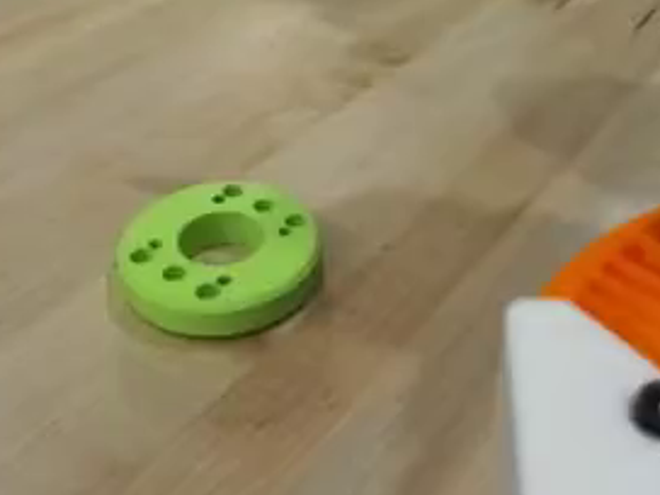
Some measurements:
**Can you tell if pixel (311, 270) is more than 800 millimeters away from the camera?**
no

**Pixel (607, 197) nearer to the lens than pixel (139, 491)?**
no

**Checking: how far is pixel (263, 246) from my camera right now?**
approx. 406 millimeters

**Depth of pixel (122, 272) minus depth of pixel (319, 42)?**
approx. -196 millimeters

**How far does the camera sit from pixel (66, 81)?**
approx. 556 millimeters

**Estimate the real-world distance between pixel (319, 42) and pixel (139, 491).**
approx. 346 millimeters

